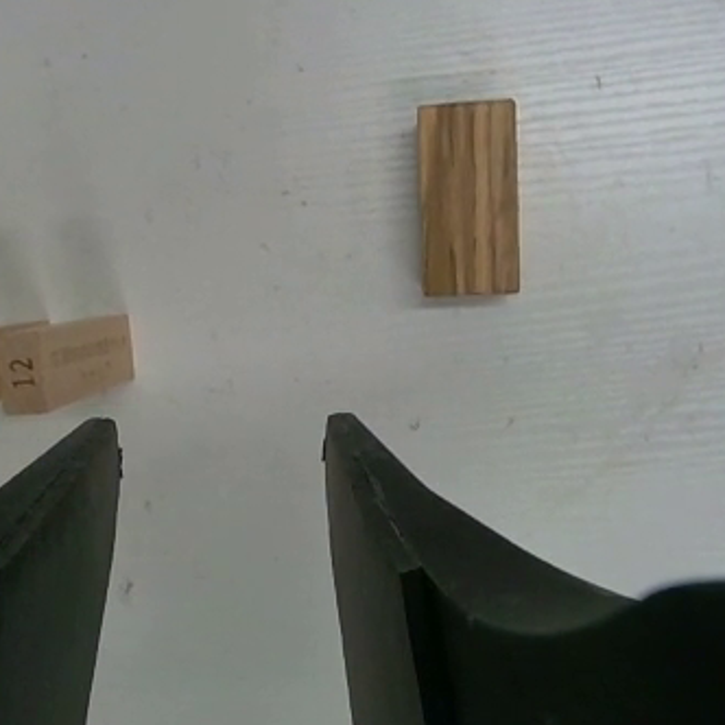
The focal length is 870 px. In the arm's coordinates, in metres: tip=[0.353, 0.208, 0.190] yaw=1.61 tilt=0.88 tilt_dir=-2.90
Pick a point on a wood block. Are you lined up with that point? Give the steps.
Wood block: pixel (468, 143)
Where the gripper would land if it went straight down: (345, 370)
Gap right in the image ≈ 0.043 m
Gap up in the image ≈ 0.072 m
Image right, in the arm's axes = (cos(yaw), sin(yaw)) = (cos(1.61), sin(1.61)) = (-0.039, 0.999)
Image up, in the arm's axes = (-sin(yaw), cos(yaw)) = (-0.999, -0.039)
Move = gap right × image right + gap up × image up = 0.043 × (-0.039, 0.999) + 0.072 × (-0.999, -0.039) = (-0.074, 0.040) m
Goal = tip + move = (0.353, 0.208) + (-0.074, 0.040) = (0.279, 0.248) m
Distance to move = √((-0.074)² + 0.040²) = 0.084 m
Lined up (within 0.02 m)? 0.084 ≥ 0.02, so no
